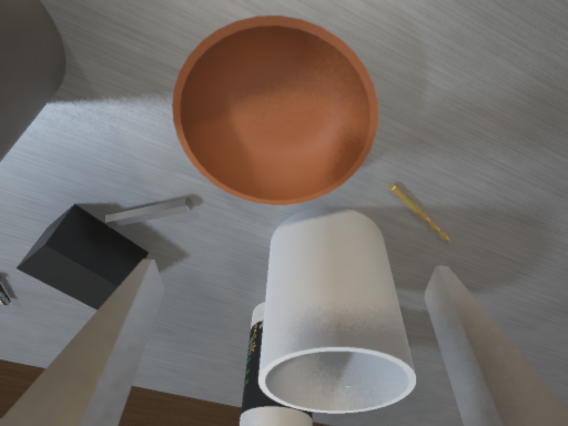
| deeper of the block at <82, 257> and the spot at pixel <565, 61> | the block at <82, 257> |
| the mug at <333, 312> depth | 14.8 cm |
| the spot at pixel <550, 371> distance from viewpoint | 31.9 cm |
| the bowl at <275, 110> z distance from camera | 15.6 cm |
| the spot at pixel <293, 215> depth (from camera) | 20.2 cm |
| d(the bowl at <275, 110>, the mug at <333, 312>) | 9.1 cm |
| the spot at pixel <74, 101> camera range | 16.1 cm |
